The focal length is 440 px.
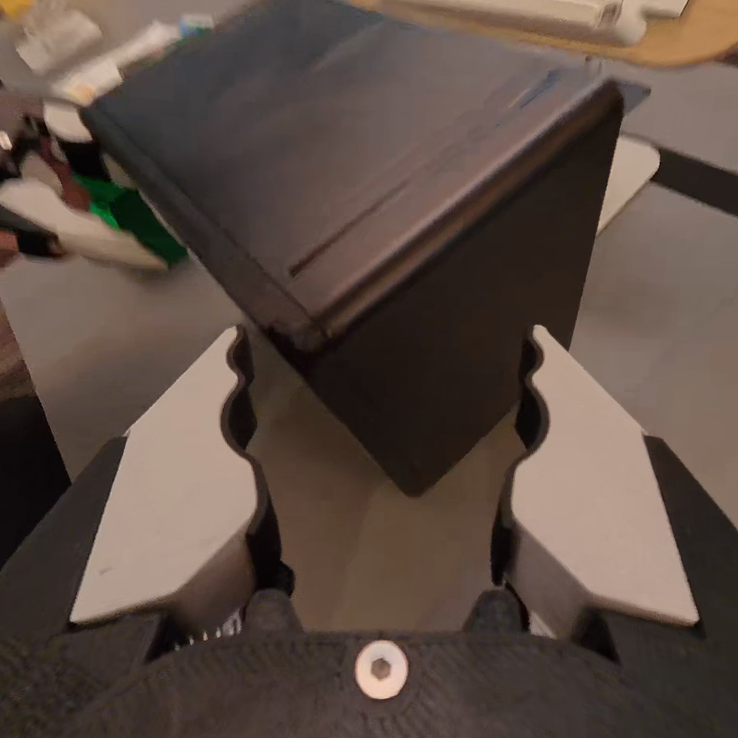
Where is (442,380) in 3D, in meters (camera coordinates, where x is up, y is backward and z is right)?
(-0.006, -0.207, 0.035)

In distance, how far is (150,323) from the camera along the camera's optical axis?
48.7 cm

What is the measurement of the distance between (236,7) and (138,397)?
32.99 inches

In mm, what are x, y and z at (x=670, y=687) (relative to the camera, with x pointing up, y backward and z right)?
(-38, -51, 36)

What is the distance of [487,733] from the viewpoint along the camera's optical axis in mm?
44

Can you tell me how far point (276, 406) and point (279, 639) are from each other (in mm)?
345

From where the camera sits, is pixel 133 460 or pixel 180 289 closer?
pixel 133 460

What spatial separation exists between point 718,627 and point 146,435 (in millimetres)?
98

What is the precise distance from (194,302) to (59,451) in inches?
7.57

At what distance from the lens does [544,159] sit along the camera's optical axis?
0.156 metres

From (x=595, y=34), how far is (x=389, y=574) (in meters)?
0.362

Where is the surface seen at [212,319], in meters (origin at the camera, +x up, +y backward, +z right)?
(0.052, -0.465, -0.162)

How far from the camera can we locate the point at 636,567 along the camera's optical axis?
0.206 ft

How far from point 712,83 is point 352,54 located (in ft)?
1.461

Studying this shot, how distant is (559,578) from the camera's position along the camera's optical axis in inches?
2.50

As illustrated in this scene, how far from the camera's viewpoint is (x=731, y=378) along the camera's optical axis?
0.974 ft

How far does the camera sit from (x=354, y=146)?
0.588 feet

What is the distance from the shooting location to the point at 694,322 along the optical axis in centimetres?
32.3

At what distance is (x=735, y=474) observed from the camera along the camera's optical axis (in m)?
0.270
